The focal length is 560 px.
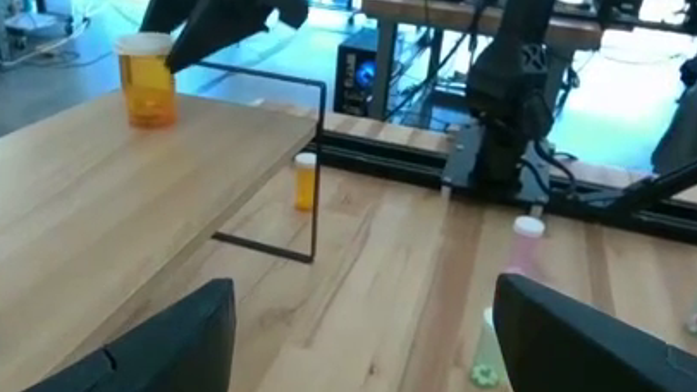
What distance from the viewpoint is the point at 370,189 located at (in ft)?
2.300

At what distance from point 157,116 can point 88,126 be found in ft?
0.182

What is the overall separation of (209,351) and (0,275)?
237 mm

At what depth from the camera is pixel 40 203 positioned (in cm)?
32.8

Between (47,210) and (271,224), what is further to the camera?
(271,224)

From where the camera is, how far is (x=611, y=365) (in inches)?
2.84

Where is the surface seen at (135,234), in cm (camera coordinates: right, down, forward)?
(-12.2, 2.2, 31.0)

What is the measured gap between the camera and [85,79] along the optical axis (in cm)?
336.9

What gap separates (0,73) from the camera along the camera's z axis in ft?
10.983

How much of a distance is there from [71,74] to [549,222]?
350.6 centimetres

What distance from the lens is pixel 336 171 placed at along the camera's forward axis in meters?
0.735

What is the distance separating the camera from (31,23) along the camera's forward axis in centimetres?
365.5

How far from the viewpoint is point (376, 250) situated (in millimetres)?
585

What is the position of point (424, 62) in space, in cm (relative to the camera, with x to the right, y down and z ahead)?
(41.3, -73.7, 312.8)

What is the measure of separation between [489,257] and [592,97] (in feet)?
11.087

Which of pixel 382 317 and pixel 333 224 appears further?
pixel 333 224

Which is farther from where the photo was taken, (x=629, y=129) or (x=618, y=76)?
(x=618, y=76)

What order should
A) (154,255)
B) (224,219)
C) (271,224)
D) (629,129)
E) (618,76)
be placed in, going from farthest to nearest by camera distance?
1. (618,76)
2. (629,129)
3. (271,224)
4. (224,219)
5. (154,255)

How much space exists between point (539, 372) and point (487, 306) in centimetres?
44.5

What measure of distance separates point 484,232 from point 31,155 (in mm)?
459

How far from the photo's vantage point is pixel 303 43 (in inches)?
158.33

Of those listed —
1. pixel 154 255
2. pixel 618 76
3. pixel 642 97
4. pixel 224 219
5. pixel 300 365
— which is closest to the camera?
pixel 154 255

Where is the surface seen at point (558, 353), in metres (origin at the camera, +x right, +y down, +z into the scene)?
(0.031, 0.023, 0.084)
